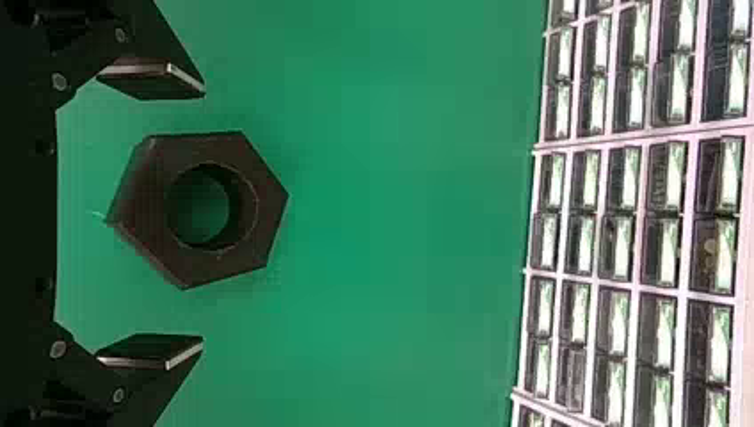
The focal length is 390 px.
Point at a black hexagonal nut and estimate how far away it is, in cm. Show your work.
Pixel: (221, 155)
Opposite edges: (139, 146), (265, 261)
Size in the image = √((265 - 139)² + (261 - 146)²) = 171 px
Physical size ≈ 9.3 cm
Depth = focal length × physical size / size in the image = 390 × 9.3 / 171 = 21.2 cm
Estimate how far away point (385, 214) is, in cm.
37.7
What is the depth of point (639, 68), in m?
0.43
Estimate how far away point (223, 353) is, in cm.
28.6
